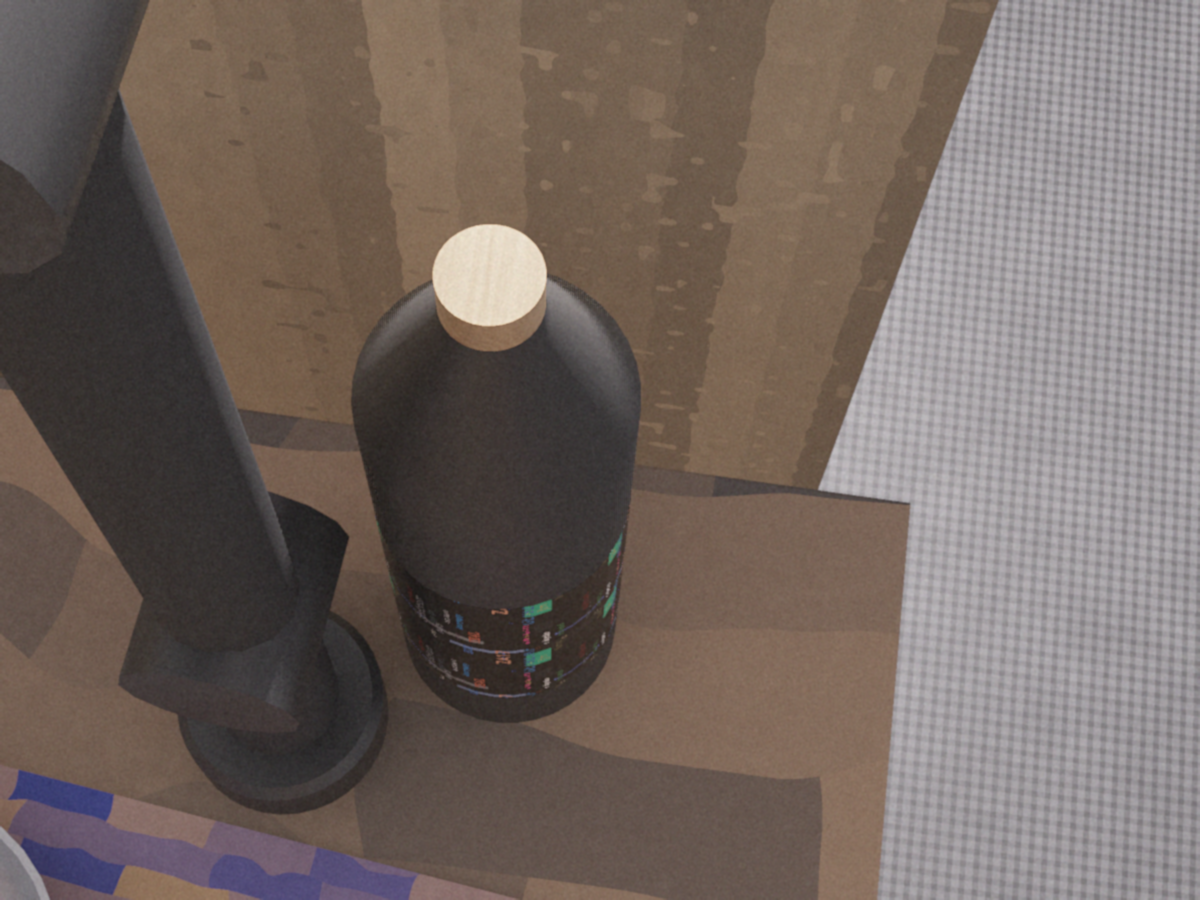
What is the distance between the camera and the bottle at (x=500, y=474)?
0.551 m
Figure out the depth difference between the surface at (x=1123, y=108) and the closer surface at (x=1158, y=850)
0.290 m
depth of the surface at (x=413, y=206)
1.087 m
How far is the bottle at (x=500, y=474) from the surface at (x=194, y=402)?
0.120 m
depth from camera for the surface at (x=194, y=402)
0.453 m
